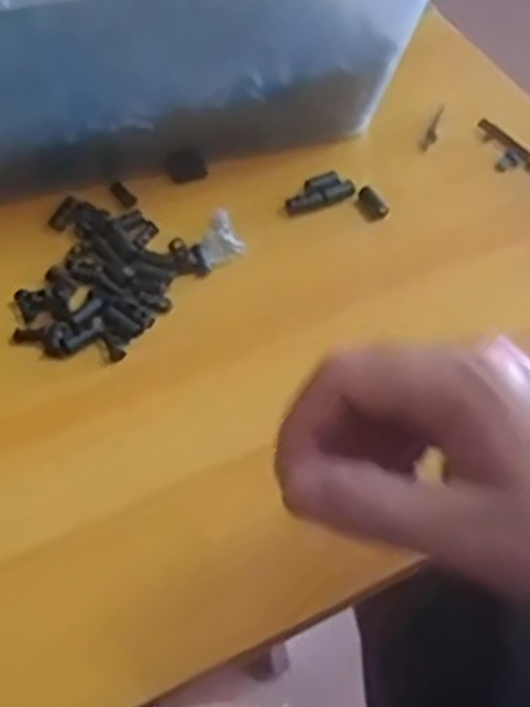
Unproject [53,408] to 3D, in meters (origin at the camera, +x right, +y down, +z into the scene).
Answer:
(-0.096, 0.025, 0.468)

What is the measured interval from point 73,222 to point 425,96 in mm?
218

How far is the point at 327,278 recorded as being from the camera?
52.5 cm

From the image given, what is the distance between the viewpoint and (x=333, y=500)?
1.134 feet

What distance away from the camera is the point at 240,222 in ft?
1.741

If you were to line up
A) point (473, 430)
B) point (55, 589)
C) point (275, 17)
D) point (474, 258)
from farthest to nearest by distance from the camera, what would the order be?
point (474, 258) → point (275, 17) → point (55, 589) → point (473, 430)

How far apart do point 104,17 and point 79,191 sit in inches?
4.80

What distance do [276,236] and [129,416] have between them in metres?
0.127

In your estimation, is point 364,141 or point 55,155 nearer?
point 55,155

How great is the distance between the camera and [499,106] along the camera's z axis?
592 millimetres

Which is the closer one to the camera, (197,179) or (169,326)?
(169,326)

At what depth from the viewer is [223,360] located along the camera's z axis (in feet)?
1.605

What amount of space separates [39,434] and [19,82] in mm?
159

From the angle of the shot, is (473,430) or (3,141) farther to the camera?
(3,141)

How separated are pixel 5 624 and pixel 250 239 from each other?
22.0 cm

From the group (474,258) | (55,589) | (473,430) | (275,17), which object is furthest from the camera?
(474,258)

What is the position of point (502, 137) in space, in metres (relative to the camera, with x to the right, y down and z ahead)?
(0.131, -0.120, 0.580)

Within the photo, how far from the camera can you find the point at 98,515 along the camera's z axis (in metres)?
0.450

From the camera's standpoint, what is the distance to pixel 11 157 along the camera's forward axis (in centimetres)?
50.4

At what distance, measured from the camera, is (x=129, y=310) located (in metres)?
0.492

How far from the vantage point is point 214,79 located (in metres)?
0.517

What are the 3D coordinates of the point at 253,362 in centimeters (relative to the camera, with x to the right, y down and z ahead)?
(-0.6, 0.4, 49.2)

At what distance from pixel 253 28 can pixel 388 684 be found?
0.364 metres
